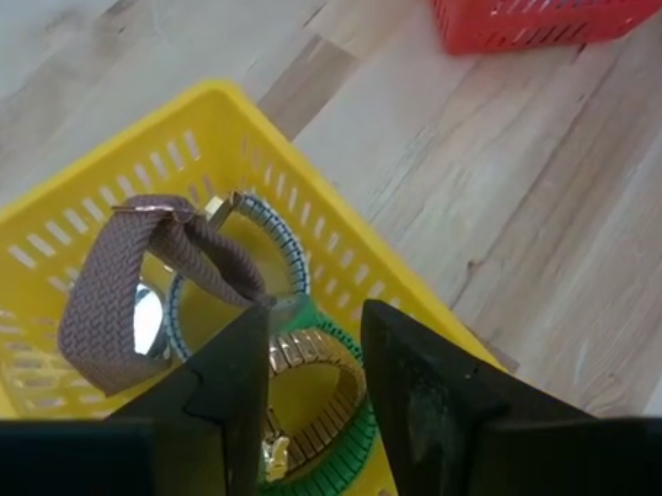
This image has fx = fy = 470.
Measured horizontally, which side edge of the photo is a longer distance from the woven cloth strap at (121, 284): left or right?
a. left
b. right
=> b.
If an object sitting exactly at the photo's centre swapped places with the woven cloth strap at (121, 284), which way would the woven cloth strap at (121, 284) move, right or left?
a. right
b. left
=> a.
